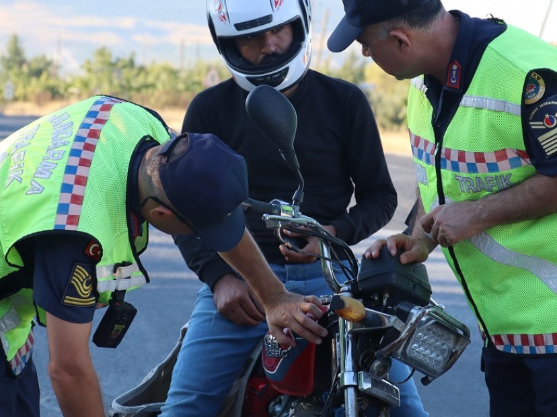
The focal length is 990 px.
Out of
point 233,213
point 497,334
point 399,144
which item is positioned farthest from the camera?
point 399,144

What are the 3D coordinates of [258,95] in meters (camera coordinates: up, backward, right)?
(0.31, -2.65, -0.05)

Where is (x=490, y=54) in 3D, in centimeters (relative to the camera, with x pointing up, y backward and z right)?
(46, -296, 63)

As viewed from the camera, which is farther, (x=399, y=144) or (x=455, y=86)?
(x=399, y=144)

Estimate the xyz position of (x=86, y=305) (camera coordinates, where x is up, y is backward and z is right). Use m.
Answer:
(-0.24, -2.49, -0.48)

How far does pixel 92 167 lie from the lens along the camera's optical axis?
256 centimetres

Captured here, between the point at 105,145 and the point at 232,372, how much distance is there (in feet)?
3.59

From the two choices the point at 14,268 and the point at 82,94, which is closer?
the point at 14,268

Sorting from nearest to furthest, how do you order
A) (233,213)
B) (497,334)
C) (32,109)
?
1. (233,213)
2. (497,334)
3. (32,109)

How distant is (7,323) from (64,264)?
0.49m

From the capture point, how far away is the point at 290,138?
2.69m

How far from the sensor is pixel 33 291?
252 centimetres

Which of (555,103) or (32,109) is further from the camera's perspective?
(32,109)

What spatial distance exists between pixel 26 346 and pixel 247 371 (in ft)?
2.49

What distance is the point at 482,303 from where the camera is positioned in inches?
124

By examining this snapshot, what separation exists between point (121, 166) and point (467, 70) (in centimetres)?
111

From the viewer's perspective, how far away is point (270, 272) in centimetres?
299

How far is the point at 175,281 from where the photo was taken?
8504 mm

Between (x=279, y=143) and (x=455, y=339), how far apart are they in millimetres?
720

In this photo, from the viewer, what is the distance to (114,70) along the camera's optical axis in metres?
57.9

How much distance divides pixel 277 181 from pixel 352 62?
55025 millimetres

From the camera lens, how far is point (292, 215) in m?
2.73

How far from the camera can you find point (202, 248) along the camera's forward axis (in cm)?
359
